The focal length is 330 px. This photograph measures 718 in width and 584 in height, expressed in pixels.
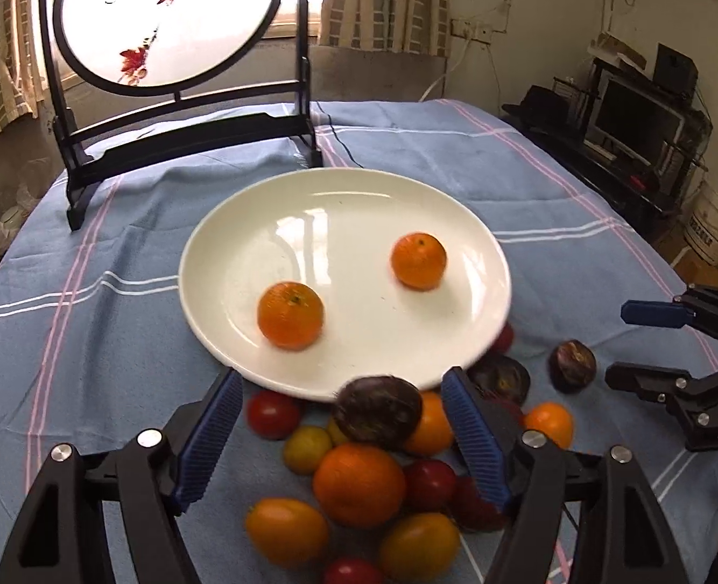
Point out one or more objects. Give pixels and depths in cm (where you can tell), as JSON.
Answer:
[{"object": "white plate", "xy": [250, 214], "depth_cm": 29.2}, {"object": "monitor", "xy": [632, 112]}, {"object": "black-framed round bird screen", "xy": [169, 15]}]

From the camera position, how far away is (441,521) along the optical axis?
12.6 centimetres

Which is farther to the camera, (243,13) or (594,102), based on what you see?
(594,102)

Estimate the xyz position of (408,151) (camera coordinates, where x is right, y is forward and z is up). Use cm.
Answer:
(7.8, 46.8, 21.3)

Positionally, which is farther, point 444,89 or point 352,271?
point 444,89

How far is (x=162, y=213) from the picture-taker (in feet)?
1.053

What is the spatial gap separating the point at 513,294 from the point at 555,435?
0.140 metres

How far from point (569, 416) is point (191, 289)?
0.878 ft

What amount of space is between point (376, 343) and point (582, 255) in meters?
0.285

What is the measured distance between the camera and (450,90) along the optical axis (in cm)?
106.7

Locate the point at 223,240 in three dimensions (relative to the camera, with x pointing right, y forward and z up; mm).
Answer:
(-116, 265, 44)

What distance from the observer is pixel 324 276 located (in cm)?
26.3

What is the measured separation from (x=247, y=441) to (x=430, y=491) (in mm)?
107

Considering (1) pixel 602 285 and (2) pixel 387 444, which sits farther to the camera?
(1) pixel 602 285

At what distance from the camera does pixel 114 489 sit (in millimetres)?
54

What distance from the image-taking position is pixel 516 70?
3.509 ft

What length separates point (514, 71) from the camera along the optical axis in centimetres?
106.9

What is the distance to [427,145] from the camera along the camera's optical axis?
1.610 ft
